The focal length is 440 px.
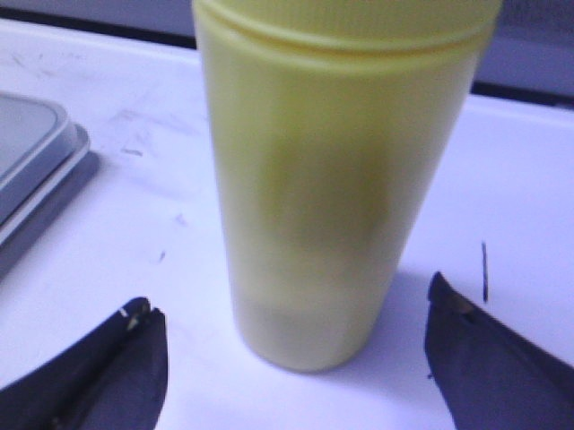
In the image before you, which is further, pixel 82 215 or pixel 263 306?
pixel 82 215

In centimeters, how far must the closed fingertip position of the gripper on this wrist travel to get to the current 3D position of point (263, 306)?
3.2

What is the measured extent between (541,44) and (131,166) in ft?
0.906

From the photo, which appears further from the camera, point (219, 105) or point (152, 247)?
point (152, 247)

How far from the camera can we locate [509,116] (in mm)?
313

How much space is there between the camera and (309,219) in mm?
104

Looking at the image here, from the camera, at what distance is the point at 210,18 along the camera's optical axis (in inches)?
3.22

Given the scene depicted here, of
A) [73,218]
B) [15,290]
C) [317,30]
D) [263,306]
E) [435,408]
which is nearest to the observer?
[317,30]

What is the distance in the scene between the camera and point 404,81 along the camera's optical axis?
0.081 meters

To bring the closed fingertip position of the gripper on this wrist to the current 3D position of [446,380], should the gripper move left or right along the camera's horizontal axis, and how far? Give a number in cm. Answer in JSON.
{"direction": "right", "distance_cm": 3.4}

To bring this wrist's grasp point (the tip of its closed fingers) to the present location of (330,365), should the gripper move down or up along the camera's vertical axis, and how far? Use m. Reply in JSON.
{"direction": "down", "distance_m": 0.033}

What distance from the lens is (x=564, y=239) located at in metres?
0.236

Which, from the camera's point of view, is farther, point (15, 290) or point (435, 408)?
point (15, 290)

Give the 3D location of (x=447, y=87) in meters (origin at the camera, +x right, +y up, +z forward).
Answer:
(0.033, 0.024, 0.090)

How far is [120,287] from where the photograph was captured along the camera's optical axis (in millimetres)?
208

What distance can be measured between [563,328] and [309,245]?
0.506 ft

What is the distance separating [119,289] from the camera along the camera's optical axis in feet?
0.679

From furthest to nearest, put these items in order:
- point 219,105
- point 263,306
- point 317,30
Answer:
point 263,306, point 219,105, point 317,30

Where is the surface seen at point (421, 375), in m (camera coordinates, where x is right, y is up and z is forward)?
(0.056, -0.070, 0.183)

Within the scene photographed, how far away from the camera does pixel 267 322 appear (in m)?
0.155

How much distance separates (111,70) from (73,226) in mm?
159

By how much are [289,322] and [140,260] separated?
0.101 metres

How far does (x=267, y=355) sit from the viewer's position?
180 mm

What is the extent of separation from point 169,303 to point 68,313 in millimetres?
44

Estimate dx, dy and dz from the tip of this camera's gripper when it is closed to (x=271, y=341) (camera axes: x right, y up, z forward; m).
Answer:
(-0.008, -0.020, 0.051)

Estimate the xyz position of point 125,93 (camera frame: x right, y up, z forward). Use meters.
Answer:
(-0.114, 0.080, 0.320)

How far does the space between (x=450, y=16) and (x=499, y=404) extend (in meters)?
0.070
